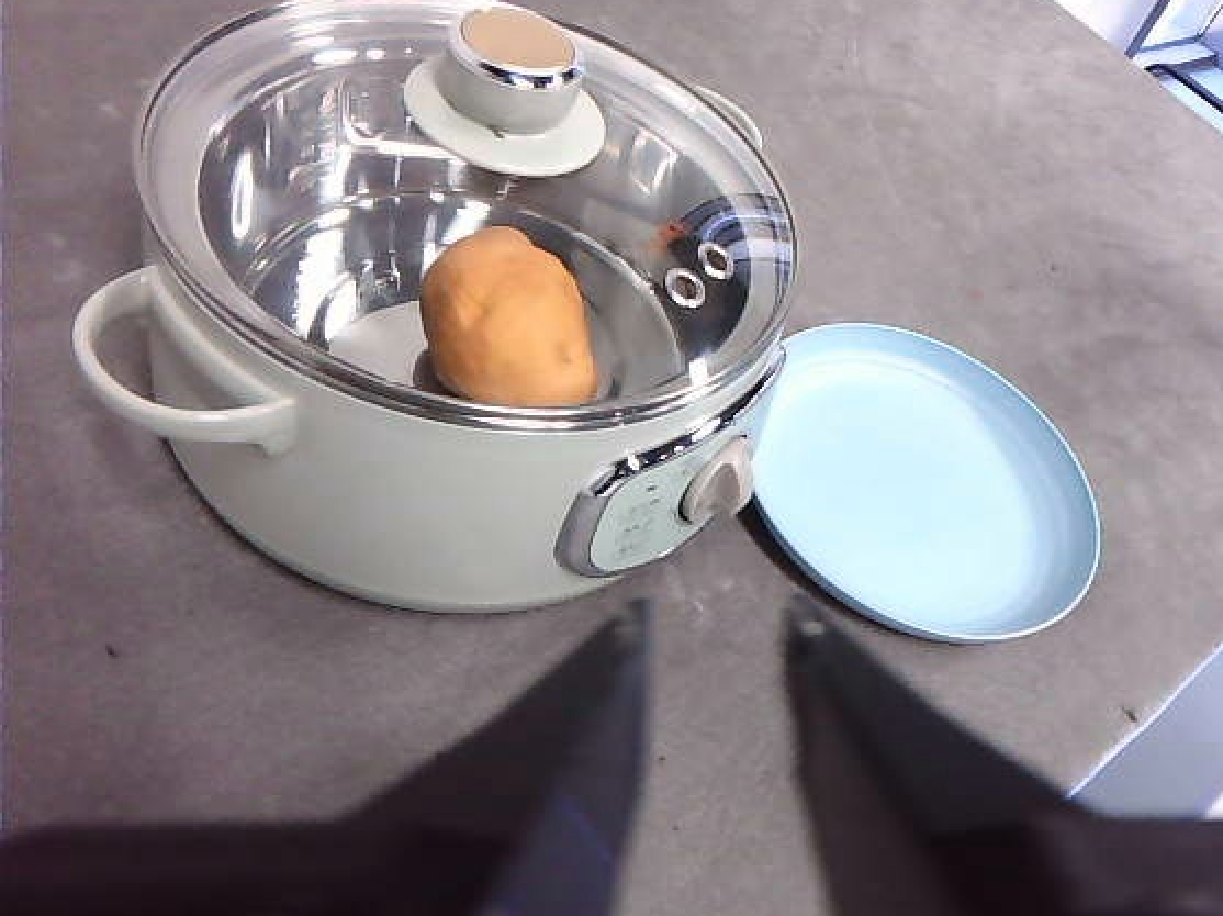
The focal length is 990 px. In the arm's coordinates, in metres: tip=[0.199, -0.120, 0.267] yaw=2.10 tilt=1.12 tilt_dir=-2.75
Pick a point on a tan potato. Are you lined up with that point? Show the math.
Tan potato: pixel (508, 319)
Spot straight below the gripper: below the picture
Gap right in the picture ≈ -0.040 m
Gap up in the picture ≈ 0.216 m
Picture right, in the arm's axes = (cos(yaw), sin(yaw)) = (cos(2.10), sin(2.10)) = (-0.505, 0.863)
Picture up, in the arm's axes = (-sin(yaw), cos(yaw)) = (-0.863, -0.505)
Move = gap right × picture right + gap up × picture up = -0.040 × (-0.505, 0.863) + 0.216 × (-0.863, -0.505) = (-0.166, -0.144) m
New position = tip + move = (0.199, -0.120) + (-0.166, -0.144) = (0.033, -0.264) m
Distance to move = √((-0.166)² + (-0.144)²) = 0.220 m
Lined up (within 0.02 m)? 0.220 ≥ 0.02, so no
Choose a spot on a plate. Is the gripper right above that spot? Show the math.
Plate: pixel (934, 482)
Spot straight below the gripper: below the picture
Gap right in the picture ≈ 0.191 m
Gap up in the picture ≈ 0.269 m
Picture right, in the arm's axes = (cos(yaw), sin(yaw)) = (cos(2.10), sin(2.10)) = (-0.505, 0.863)
Picture up, in the arm's axes = (-sin(yaw), cos(yaw)) = (-0.863, -0.505)
Move = gap right × picture right + gap up × picture up = 0.191 × (-0.505, 0.863) + 0.269 × (-0.863, -0.505) = (-0.329, 0.029) m
New position = tip + move = (0.199, -0.120) + (-0.329, 0.029) = (-0.130, -0.091) m
Distance to move = √((-0.329)² + 0.029²) = 0.330 m
Lined up (within 0.02 m)? 0.330 ≥ 0.02, so no
